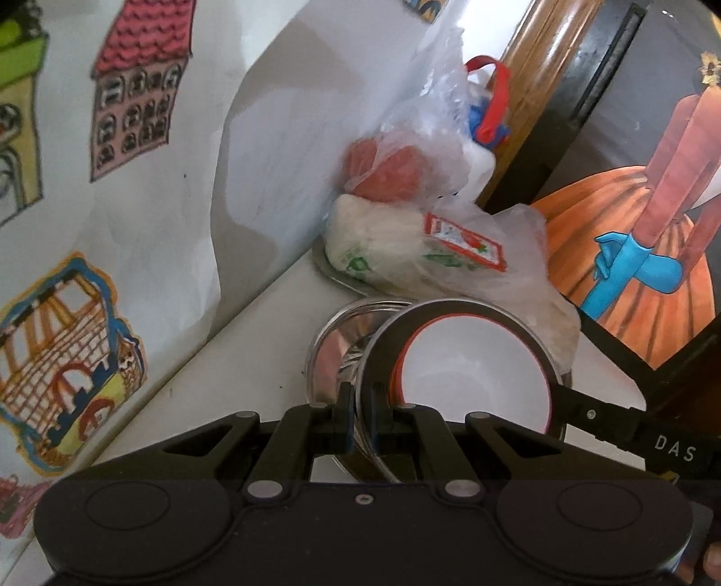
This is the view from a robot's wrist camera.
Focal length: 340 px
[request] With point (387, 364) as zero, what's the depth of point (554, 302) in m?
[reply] 0.135 meters
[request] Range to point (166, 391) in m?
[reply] 0.181 meters
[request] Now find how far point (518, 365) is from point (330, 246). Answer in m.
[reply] 0.179 meters
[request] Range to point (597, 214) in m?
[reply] 0.547 meters
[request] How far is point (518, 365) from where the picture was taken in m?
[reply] 0.188 meters
